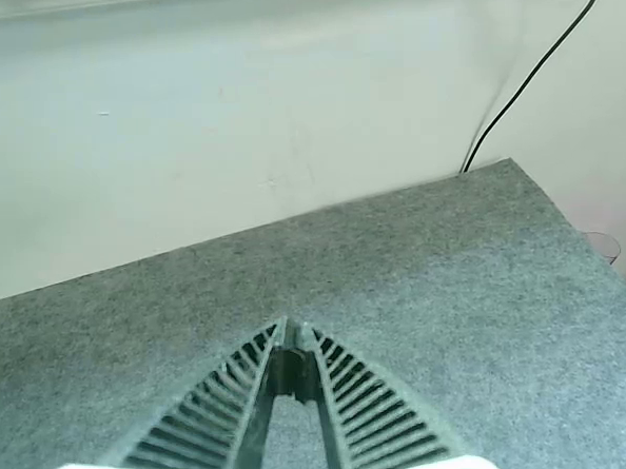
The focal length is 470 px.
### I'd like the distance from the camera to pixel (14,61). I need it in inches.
Around 11.2 inches.

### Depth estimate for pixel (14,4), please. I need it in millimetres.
The depth is 253 millimetres.

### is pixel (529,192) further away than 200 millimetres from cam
Yes

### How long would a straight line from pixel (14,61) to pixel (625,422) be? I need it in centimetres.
Around 46.1 centimetres.

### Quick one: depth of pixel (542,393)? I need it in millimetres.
Looks like 346 millimetres.

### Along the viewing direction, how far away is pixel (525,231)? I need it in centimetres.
I'd estimate 44.5 centimetres.

